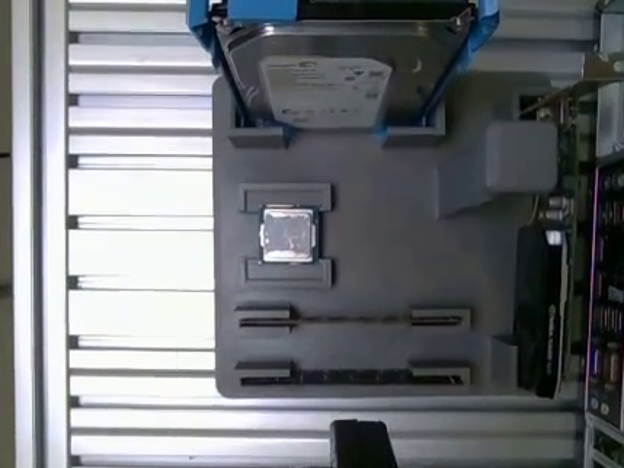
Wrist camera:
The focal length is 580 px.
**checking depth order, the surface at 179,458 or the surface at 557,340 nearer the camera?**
surface at 557,340

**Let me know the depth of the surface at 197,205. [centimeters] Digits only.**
37.6

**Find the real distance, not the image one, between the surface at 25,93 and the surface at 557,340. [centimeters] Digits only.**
35.5

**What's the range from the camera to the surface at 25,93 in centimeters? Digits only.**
37.8

